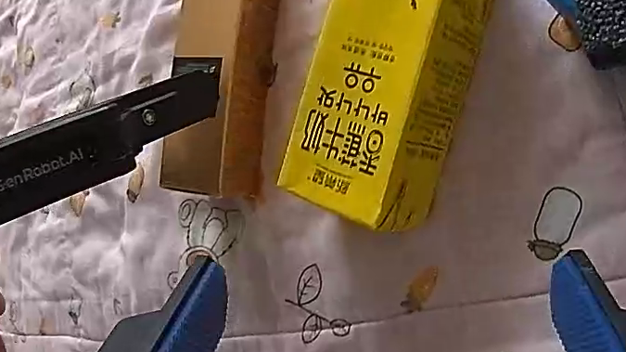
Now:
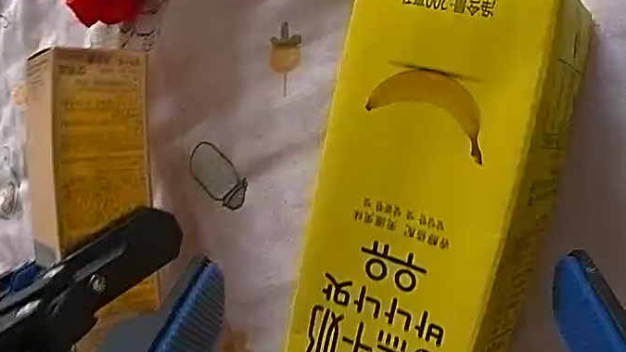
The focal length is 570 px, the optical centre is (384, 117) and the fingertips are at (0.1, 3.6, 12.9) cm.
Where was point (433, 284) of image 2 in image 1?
[384, 85]
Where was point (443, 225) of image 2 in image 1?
[393, 47]
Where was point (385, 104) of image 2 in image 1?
out of view
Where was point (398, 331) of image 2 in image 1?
[361, 120]
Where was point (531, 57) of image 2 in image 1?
out of view
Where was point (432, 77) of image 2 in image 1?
out of view
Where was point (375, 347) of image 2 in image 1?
[345, 134]
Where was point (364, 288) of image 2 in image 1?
[342, 94]
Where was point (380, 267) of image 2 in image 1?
[354, 78]
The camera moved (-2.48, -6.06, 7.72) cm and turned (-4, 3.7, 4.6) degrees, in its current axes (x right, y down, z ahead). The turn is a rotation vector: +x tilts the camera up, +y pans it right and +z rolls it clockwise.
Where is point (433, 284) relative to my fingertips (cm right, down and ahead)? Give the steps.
Same point in image 1: (384, 85)
Lens distortion: small
With the camera's turn undone = (384, 85) rotated by (4, -3.7, -4.6) degrees = (343, 46)
Parallax in y = 46 - 284 = -238 px
Pixels from centre = 46 - 117 = -71 px
Depth = (focal length × move down - pixels from centre × move ahead) / parallax = (570 × (-6.06) - (-71) × 7.72) / (-238) = (-3454.2 - (-548.12)) / (-238) = -2906.08 / (-238) = 12.2 cm
Right of the camera = (x - centre x) × depth / focal length = (433 - 384) × 12.2 / 570 = 1.0 cm
Down from the camera = (y - centre y) × depth / focal length = (284 - 117) × 12.2 / 570 = 3.6 cm
From the fingertips = (right, down, depth) - fingertips = (1.0, 3.6, 12.2) - (0.1, 3.6, 12.9) = (0.9, 0.0, -0.7) cm
Would the fingertips close on that exact spot? yes
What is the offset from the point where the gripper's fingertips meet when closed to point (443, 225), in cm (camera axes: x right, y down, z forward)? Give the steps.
Same point in image 1: (393, 47)
Lens distortion: small
With the camera's turn undone = (393, 47) rotated by (4, -3.7, -4.6) degrees = (349, 7)
Parallax in y = 7 - 225 = -218 px
Pixels from centre = 7 - 117 = -110 px
Depth = (focal length × move down - pixels from centre × move ahead) / parallax = (570 × (-6.06) - (-110) × 7.72) / (-218) = (-3454.2 - (-849.2)) / (-218) = -2605 / (-218) = 11.9 cm
Right of the camera = (x - centre x) × depth / focal length = (443 - 384) × 11.9 / 570 = 1.2 cm
Down from the camera = (y - centre y) × depth / focal length = (225 - 117) × 11.9 / 570 = 2.3 cm
From the fingertips = (right, down, depth) - fingertips = (1.2, 2.3, 11.9) - (0.1, 3.6, 12.9) = (1.1, -1.3, -1.0) cm
Would the fingertips close on that exact spot? maybe
